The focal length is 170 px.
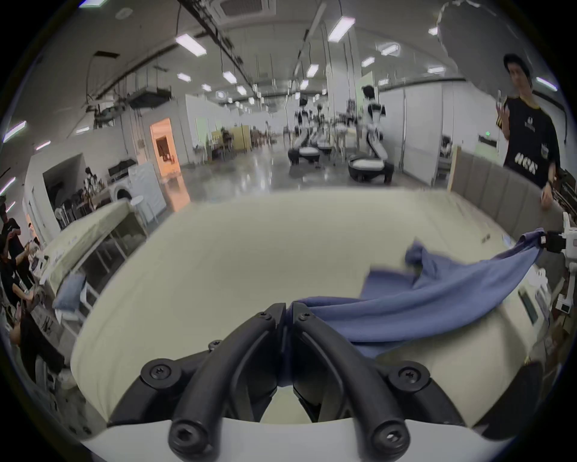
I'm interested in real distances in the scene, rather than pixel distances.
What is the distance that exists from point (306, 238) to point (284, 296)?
230mm

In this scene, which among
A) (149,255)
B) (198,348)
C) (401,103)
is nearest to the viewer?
(198,348)

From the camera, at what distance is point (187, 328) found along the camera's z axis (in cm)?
30.2

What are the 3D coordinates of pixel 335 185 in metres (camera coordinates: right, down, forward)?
(0.691, -0.676, 2.395)

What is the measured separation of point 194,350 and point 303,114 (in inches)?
151.97

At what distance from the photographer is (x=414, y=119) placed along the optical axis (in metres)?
2.058

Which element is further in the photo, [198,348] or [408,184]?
[408,184]

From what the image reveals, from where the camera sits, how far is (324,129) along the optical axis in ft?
13.675

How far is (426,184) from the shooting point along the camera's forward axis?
7.325 feet

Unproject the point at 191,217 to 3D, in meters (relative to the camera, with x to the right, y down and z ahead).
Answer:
(-0.505, -0.075, 0.799)

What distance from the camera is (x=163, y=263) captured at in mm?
501

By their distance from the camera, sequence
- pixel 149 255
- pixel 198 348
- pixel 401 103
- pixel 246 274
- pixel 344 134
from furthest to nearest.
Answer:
pixel 344 134 → pixel 401 103 → pixel 149 255 → pixel 246 274 → pixel 198 348

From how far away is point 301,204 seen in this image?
2.565 ft

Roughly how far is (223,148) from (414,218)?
270.77 inches

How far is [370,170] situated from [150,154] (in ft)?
25.831

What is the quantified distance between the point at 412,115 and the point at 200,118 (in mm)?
7405

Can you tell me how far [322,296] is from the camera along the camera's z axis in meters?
0.363

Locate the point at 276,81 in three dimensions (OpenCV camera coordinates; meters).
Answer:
(-0.534, -6.440, 5.468)

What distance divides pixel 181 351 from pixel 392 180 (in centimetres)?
317.2

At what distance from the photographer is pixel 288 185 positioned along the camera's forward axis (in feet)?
8.541

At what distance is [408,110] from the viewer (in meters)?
2.085

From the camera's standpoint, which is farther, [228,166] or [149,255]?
[228,166]
